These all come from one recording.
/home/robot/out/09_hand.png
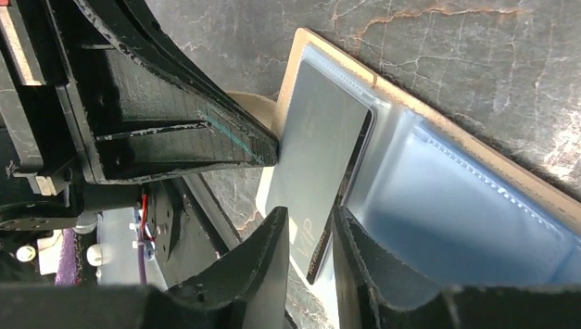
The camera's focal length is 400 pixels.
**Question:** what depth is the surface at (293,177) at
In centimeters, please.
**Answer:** 18.6 centimeters

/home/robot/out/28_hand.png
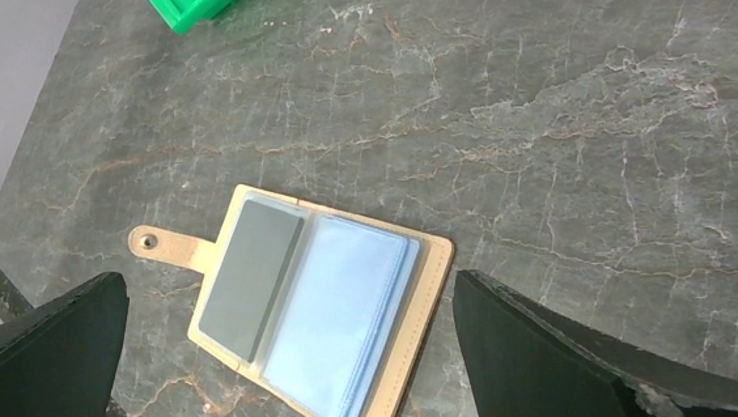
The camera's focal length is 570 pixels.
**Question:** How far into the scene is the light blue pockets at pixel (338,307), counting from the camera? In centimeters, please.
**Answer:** 28.0 centimeters

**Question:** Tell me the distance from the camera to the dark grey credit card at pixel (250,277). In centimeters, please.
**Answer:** 32.2 centimeters

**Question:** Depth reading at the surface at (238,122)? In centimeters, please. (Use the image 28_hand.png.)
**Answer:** 38.6 centimeters

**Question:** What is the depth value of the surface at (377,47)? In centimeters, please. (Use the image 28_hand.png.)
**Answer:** 33.0 centimeters

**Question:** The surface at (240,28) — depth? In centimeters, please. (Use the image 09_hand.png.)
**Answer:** 23.7 centimeters

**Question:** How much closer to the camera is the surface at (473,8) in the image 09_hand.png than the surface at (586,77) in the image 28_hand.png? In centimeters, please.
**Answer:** 14.0 centimeters

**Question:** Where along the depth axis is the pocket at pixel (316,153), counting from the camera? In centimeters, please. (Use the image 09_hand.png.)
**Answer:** 16.9 centimeters

